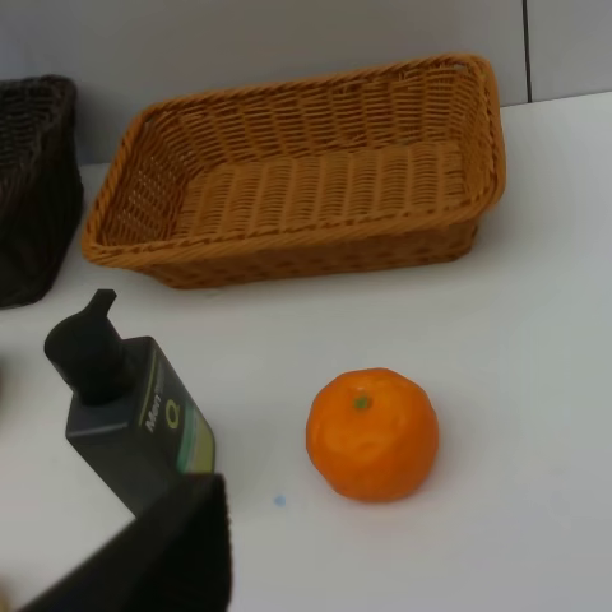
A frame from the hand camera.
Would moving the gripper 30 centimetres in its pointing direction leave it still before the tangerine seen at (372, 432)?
no
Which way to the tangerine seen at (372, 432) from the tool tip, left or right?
left
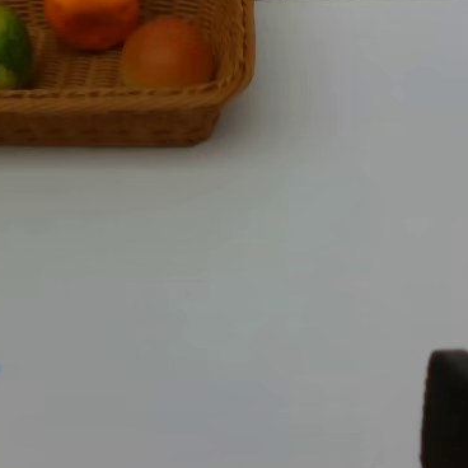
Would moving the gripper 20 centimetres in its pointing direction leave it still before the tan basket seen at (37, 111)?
yes
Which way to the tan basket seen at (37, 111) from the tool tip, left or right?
left
